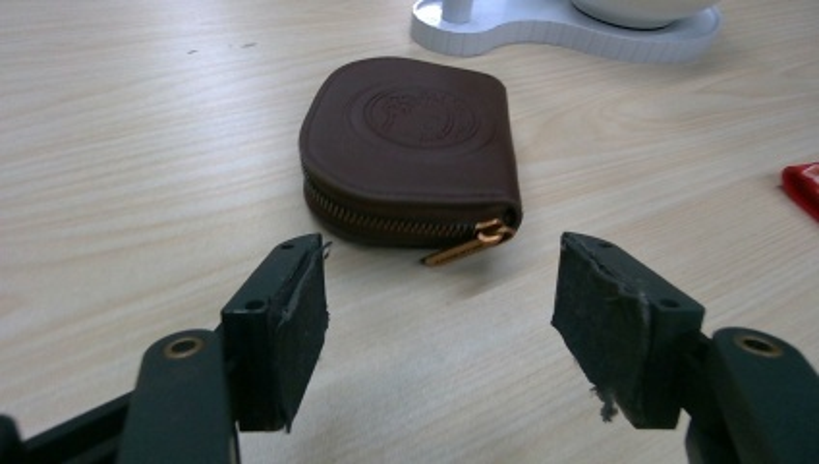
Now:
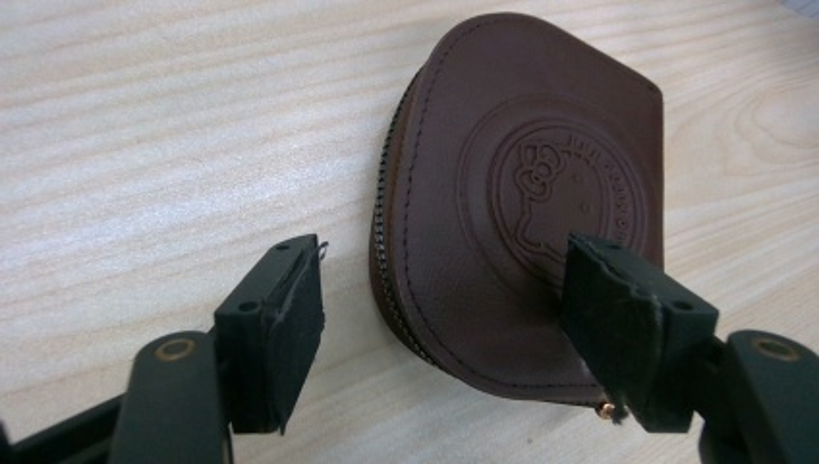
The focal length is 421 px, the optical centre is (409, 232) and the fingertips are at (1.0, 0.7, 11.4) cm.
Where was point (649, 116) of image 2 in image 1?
[489, 86]
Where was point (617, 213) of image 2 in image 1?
[461, 119]
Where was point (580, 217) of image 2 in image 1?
[433, 120]
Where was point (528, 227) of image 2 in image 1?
[398, 127]
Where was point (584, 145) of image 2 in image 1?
[435, 94]
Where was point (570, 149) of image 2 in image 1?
[424, 96]
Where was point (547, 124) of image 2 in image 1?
[405, 87]
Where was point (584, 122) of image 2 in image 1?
[435, 86]
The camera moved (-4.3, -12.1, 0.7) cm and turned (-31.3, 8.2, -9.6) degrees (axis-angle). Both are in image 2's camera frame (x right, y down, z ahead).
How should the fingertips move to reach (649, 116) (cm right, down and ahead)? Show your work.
Same point in image 1: (489, 86)
Lens distortion: small
With the camera's turn undone = (489, 86) rotated by (31.3, -8.2, 9.6) degrees = (506, -244)
Parallax in y = -244 - 116 = -360 px
Pixels from centre = -244 - 232 = -476 px
Depth = (focal length * move down - pixels from centre * move ahead) / parallax = (421 * (-12.1) - (-476) * 0.7) / (-360) = (-5094.1 - (-333.2)) / (-360) = -4760.9 / (-360) = 13.2 cm
Right of the camera = (x - centre x) * depth / focal length = (649 - 409) * 13.2 / 421 = 7.5 cm
Down from the camera = (y - centre y) * depth / focal length = (116 - 232) * 13.2 / 421 = -3.6 cm
Offset = (right, down, depth) - fingertips = (7.5, -3.6, 13.2) - (1.0, 0.7, 11.4) = (6.5, -4.3, 1.8) cm
Would closing now pinch that exact spot? no
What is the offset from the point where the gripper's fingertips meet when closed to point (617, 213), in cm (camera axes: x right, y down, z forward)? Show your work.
Same point in image 1: (461, 119)
Lens distortion: small
With the camera's turn undone = (461, 119) rotated by (31.3, -8.2, 9.6) degrees = (457, -192)
Parallax in y = -192 - 213 = -405 px
Pixels from centre = -192 - 232 = -424 px
Depth = (focal length * move down - pixels from centre * move ahead) / parallax = (421 * (-12.1) - (-424) * 0.7) / (-405) = (-5094.1 - (-296.8)) / (-405) = -4797.3 / (-405) = 11.8 cm
Right of the camera = (x - centre x) * depth / focal length = (617 - 409) * 11.8 / 421 = 5.8 cm
Down from the camera = (y - centre y) * depth / focal length = (213 - 232) * 11.8 / 421 = -0.5 cm
Offset = (right, down, depth) - fingertips = (5.8, -0.5, 11.8) - (1.0, 0.7, 11.4) = (4.8, -1.2, 0.4) cm
Would closing now pinch that exact spot? maybe
